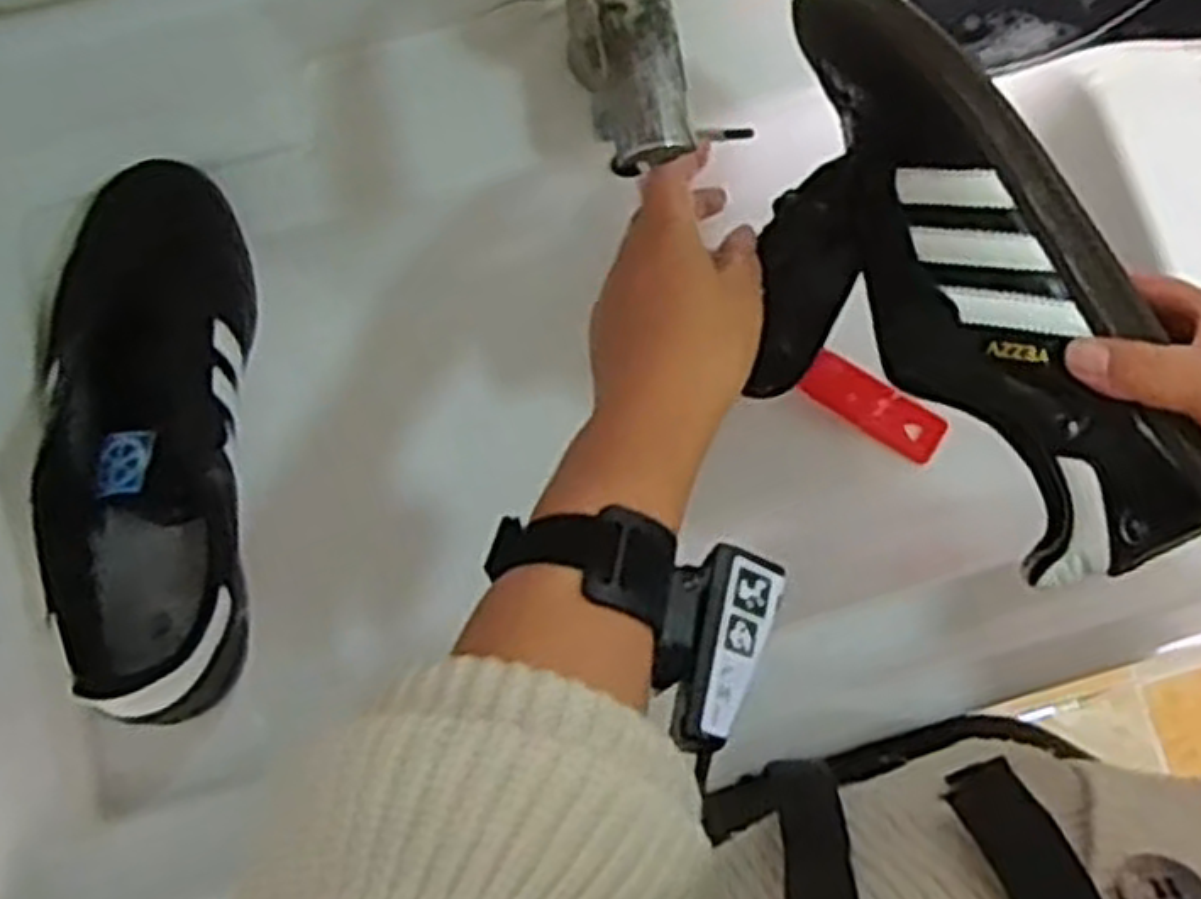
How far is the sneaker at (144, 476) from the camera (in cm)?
59.6
